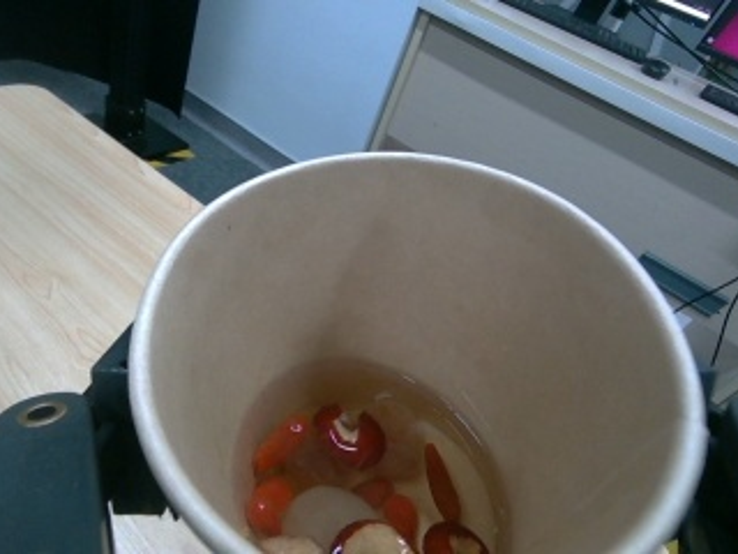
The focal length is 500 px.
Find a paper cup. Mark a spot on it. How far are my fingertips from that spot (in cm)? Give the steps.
Where the fingertips would meet: at (370, 315), depth ≈ 11.2 cm
Paper cup: at (420, 347), depth ≈ 13.5 cm
Ahead = object depth − fingertip depth = 13.5 − 11.2 = 2.3 cm
Right of the fingertips ≈ 1.5 cm
Down from the fingertips ≈ 1.0 cm
Distance = √(ahead² + right² + down²) = √(2.3² + 1.5² + 1.0²) = 2.9 cm
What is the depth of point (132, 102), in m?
1.56
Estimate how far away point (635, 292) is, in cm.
7.7
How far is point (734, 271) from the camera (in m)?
1.15
